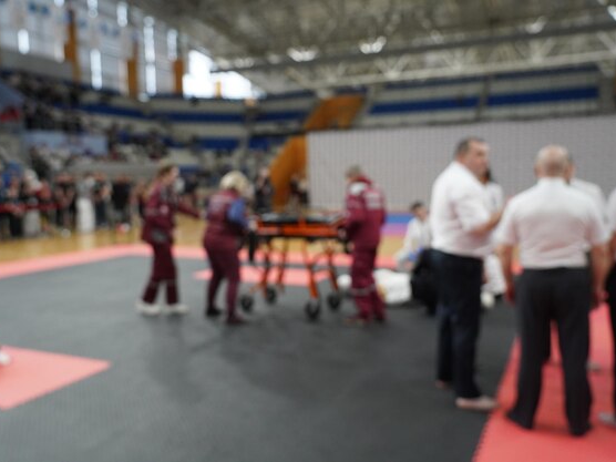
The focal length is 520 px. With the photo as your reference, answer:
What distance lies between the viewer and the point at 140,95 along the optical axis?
2626 centimetres

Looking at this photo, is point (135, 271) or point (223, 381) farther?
point (135, 271)

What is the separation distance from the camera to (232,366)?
381cm

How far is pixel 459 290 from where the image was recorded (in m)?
3.04

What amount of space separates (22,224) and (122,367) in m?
9.62

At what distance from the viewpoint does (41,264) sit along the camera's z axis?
845 centimetres

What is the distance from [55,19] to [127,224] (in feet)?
17.6

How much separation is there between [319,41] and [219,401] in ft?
53.3

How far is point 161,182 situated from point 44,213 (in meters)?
9.16

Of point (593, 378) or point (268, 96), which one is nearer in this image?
point (593, 378)

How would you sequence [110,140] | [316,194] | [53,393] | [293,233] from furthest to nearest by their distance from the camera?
[110,140] → [316,194] → [293,233] → [53,393]

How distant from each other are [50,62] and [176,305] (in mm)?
20344

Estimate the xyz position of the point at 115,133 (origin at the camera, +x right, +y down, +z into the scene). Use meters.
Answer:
(-8.22, -4.17, 21.95)

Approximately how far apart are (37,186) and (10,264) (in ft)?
13.5

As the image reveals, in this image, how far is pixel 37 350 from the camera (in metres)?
4.22

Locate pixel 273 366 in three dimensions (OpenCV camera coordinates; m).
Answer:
(-0.26, 0.99, 3.80)

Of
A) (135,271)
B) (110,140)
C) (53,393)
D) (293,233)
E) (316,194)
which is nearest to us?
(53,393)

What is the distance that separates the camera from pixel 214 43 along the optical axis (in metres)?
18.6

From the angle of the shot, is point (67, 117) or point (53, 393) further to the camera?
point (67, 117)

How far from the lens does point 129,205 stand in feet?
45.3

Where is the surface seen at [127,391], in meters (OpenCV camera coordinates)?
(-1.19, 1.06, 3.39)

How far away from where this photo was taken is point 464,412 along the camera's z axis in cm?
302

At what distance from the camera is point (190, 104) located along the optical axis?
28046 millimetres
